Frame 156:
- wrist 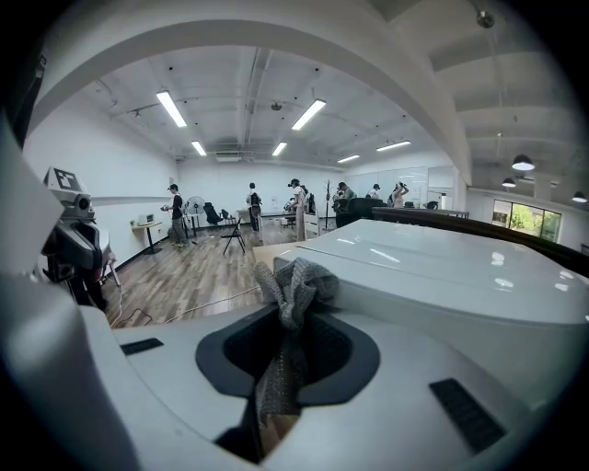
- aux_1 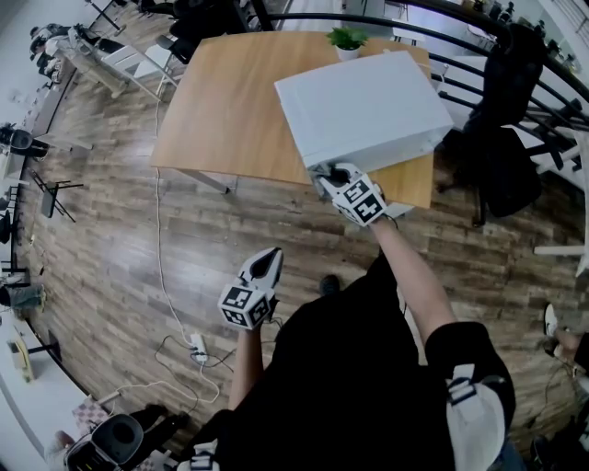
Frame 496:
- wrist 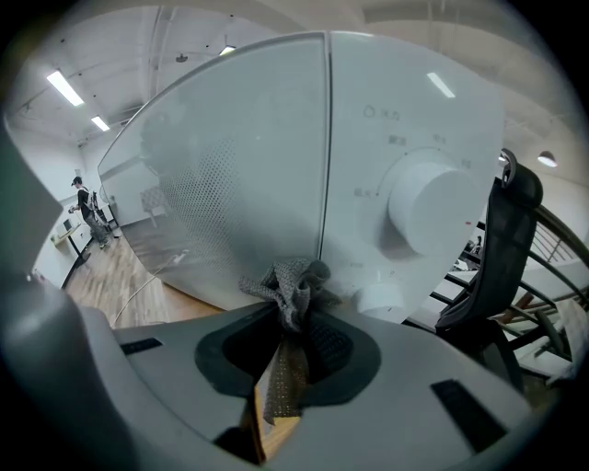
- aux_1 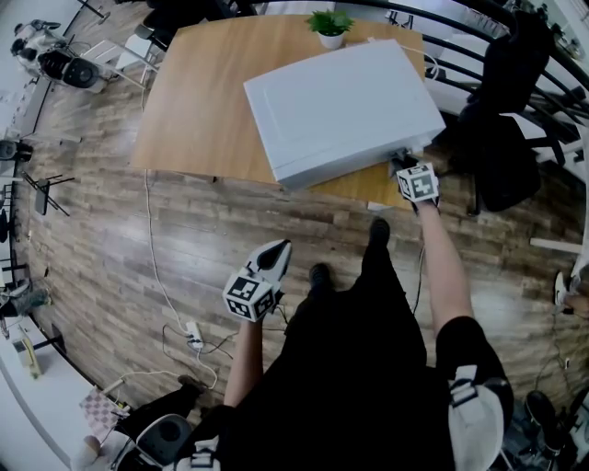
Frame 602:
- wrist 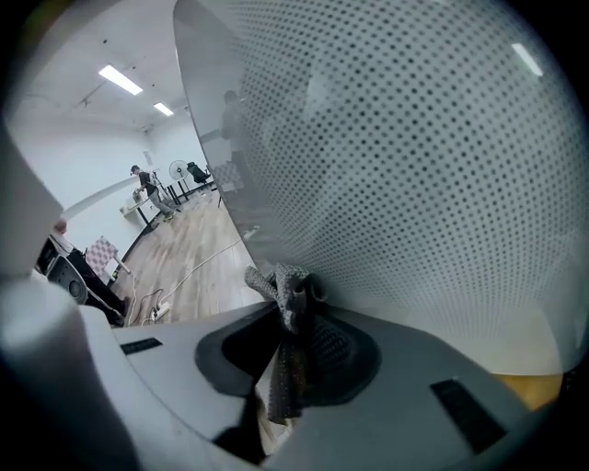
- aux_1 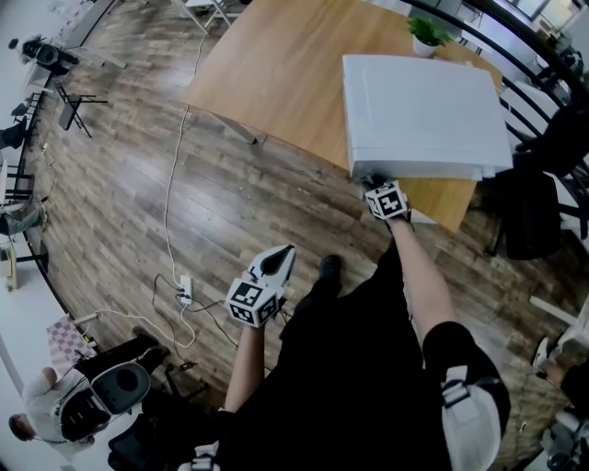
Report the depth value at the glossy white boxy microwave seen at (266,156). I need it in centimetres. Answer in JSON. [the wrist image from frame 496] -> {"value_cm": 7}
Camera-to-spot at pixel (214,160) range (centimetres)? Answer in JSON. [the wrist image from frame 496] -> {"value_cm": 7}
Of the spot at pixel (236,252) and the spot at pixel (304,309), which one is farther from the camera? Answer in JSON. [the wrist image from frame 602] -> {"value": "spot at pixel (236,252)"}
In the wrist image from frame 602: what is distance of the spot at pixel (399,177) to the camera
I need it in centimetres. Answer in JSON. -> {"value_cm": 5}
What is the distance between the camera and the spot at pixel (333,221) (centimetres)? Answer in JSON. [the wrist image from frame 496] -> {"value_cm": 9}
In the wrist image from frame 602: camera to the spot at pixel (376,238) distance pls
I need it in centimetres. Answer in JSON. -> {"value_cm": 6}
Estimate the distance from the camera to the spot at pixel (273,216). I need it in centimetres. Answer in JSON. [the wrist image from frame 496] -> {"value_cm": 9}
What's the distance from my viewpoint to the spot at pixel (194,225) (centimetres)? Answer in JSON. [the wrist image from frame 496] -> {"value_cm": 10}
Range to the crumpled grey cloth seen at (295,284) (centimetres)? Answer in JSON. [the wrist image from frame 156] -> {"value_cm": 10}
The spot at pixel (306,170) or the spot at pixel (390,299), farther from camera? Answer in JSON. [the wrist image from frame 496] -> {"value": "spot at pixel (390,299)"}
